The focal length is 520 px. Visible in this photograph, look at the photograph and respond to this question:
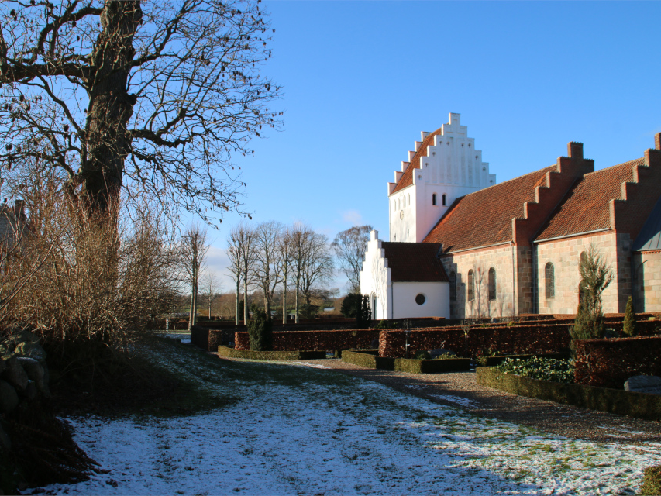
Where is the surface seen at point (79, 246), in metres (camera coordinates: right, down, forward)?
(-3.53, -0.03, 7.38)

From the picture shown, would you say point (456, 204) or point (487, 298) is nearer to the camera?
point (487, 298)

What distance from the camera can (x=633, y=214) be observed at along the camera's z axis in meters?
22.0

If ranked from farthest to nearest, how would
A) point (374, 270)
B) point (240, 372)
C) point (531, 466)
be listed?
point (374, 270)
point (240, 372)
point (531, 466)

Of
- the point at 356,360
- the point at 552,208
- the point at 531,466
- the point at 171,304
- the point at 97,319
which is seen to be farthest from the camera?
the point at 552,208

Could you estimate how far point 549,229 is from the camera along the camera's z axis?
25507 mm

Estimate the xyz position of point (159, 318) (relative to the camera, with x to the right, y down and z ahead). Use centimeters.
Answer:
(-289, 120, 886)

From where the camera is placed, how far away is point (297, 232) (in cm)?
4592

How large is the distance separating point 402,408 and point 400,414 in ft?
1.40

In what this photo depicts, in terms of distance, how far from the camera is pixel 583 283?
47.8 feet

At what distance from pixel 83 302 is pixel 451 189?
33.4 metres

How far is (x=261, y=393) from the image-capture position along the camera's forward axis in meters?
9.07

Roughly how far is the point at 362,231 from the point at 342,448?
57.5m

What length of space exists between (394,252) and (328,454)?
2701 centimetres

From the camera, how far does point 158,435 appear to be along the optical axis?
600 cm

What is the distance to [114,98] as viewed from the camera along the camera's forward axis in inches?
373

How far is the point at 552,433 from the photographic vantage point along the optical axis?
6809 millimetres

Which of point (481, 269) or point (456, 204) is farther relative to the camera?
point (456, 204)

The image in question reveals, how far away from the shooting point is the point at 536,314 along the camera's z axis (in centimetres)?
2481

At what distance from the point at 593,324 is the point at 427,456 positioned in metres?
9.01

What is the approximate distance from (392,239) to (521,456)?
35.9 m

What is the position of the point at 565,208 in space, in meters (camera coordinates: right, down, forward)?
(11.68, -1.98, 25.99)

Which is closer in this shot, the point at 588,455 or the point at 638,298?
the point at 588,455
